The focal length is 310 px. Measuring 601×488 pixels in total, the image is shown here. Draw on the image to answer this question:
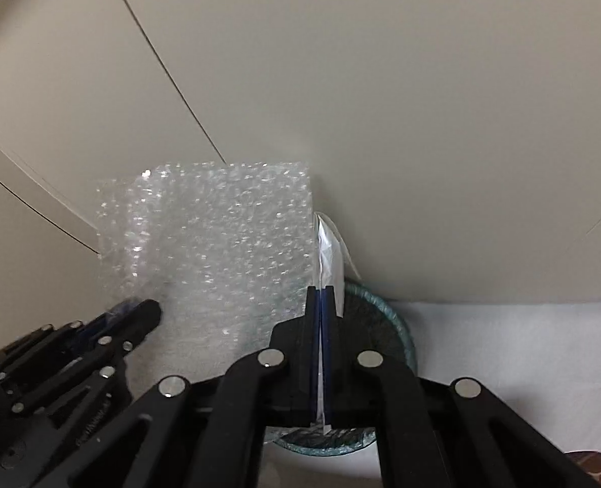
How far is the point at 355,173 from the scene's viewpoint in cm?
25.4

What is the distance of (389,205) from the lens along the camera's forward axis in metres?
0.29

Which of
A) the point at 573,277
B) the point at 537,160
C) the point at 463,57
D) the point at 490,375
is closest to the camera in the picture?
the point at 463,57

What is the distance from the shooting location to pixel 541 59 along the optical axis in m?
0.11

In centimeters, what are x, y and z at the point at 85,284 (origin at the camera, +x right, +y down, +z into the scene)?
(-44.8, 9.2, 53.4)

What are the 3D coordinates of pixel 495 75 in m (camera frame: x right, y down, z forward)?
(0.110, -0.094, 0.132)

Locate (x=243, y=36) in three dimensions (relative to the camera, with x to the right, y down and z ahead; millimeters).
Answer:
(-35, -118, 148)

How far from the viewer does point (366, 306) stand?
0.48m

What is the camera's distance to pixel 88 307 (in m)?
0.54

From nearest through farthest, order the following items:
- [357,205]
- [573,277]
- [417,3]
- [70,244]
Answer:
1. [417,3]
2. [357,205]
3. [573,277]
4. [70,244]

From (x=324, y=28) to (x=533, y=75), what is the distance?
12.3 centimetres

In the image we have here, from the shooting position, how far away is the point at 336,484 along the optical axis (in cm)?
56.0

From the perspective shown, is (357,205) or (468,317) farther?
(468,317)

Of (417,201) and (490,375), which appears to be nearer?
(417,201)

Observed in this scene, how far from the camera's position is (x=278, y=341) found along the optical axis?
0.10 metres

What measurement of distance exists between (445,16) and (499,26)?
0.097ft

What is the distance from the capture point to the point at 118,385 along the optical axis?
0.10 m

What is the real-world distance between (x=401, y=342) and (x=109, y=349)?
39.5 cm

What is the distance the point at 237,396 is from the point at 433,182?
0.757 ft

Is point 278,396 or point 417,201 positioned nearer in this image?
point 278,396

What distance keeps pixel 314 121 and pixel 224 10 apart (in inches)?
3.94

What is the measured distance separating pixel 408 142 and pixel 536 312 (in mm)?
656

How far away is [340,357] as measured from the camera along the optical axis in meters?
0.09
